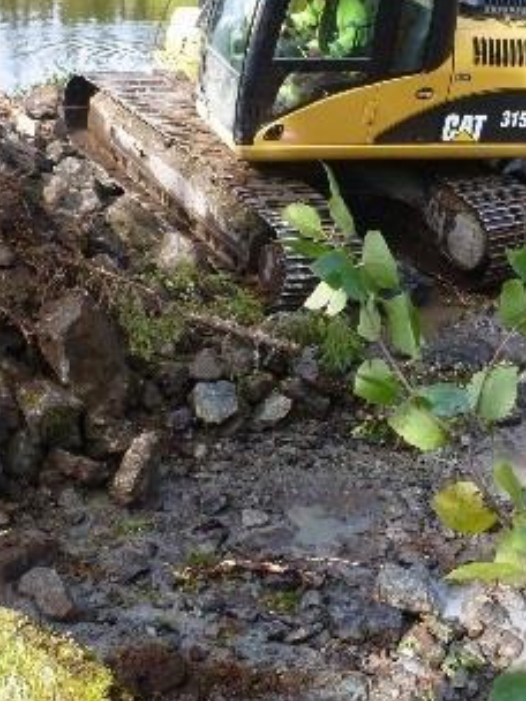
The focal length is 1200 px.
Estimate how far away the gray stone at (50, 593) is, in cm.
491.8
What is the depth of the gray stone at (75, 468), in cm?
588.3
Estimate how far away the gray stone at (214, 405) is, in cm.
643.4
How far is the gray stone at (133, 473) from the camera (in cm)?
578.5
